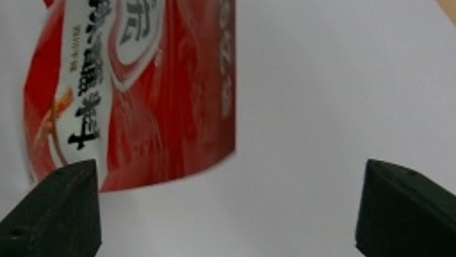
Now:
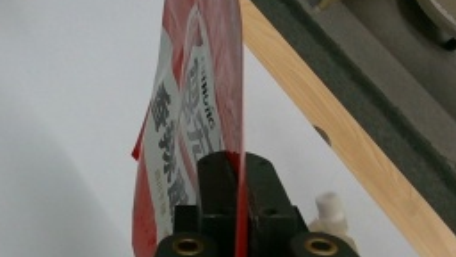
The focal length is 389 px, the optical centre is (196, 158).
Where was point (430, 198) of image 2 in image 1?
out of view
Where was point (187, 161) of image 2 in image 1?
moved
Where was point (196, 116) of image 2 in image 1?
moved
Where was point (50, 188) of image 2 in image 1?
out of view
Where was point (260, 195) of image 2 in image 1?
on the gripper
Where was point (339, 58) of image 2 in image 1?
out of view
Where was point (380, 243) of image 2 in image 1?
out of view
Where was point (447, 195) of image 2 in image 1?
out of view
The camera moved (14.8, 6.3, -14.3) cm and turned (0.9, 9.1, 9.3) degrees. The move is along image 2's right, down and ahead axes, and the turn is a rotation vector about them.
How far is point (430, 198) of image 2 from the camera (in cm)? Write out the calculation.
In image 1: out of view, so can't triangulate
Depth ≈ 131.0 cm
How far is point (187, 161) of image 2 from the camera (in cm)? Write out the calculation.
In image 1: it moved, so can't triangulate
Depth ≈ 15.2 cm
